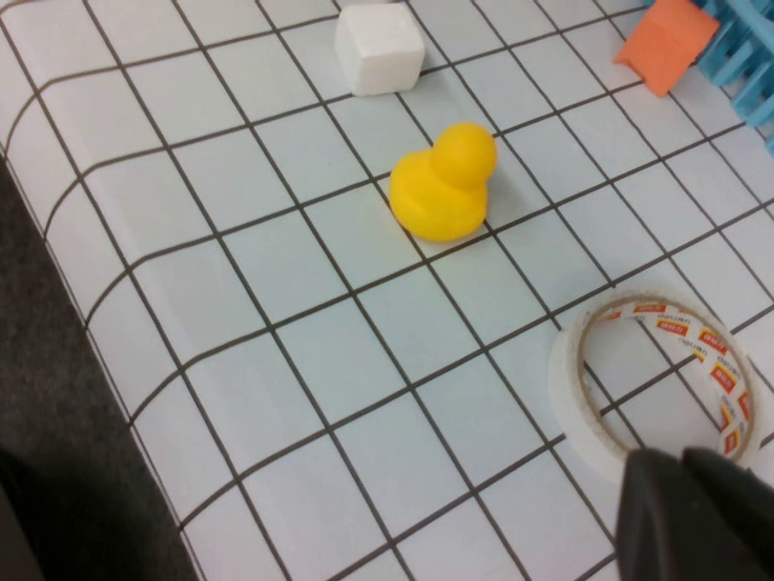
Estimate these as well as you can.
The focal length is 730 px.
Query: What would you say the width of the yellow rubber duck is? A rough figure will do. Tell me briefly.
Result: Close to 0.04 metres.
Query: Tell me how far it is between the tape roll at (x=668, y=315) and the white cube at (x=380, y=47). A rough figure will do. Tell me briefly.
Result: 0.19 metres or so.
